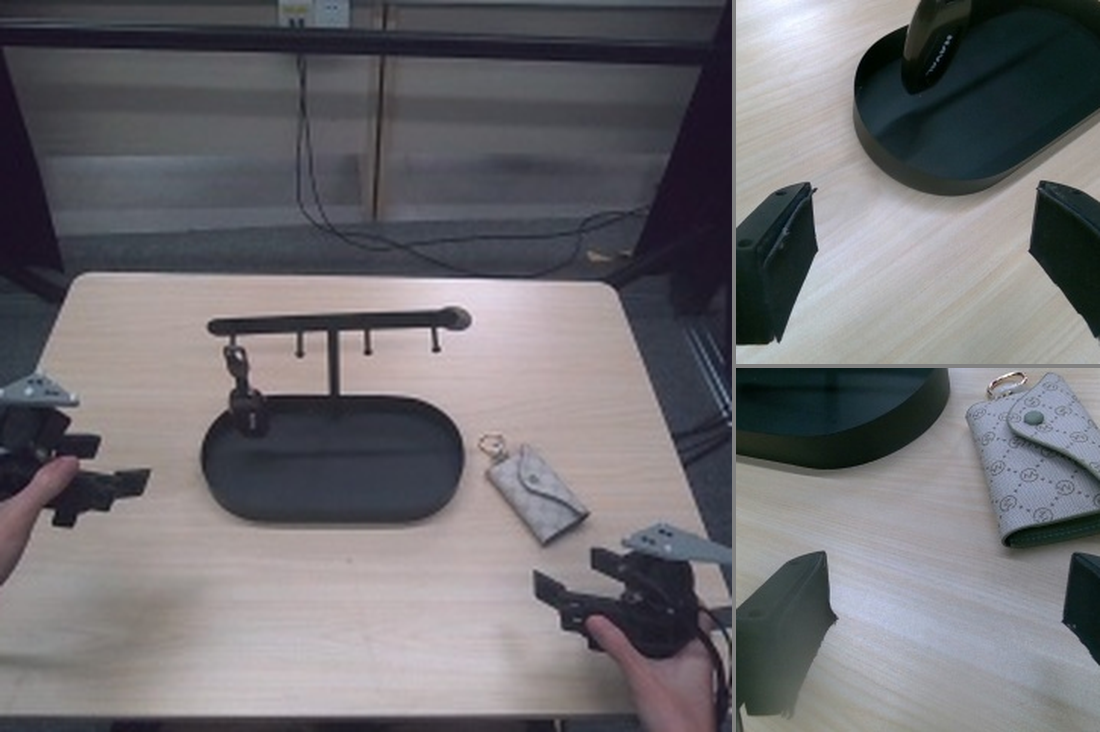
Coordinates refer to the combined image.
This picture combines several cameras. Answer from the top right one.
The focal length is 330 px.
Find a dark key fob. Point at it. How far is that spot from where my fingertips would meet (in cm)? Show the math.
Where the fingertips would meet: at (920, 203), depth ≈ 11.4 cm
Dark key fob: at (933, 41), depth ≈ 21.0 cm
Forward = object depth − fingertip depth = 21.0 − 11.4 = 9.6 cm
Right of the fingertips ≈ 1.7 cm
Down from the fingertips ≈ -9.7 cm
Straight-line distance = √(forward² + right² + down²) = √(9.6² + 1.7² + (-9.7)²) = 13.8 cm
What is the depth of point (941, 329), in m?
0.210
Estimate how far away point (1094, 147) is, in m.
0.291
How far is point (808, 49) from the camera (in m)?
0.300
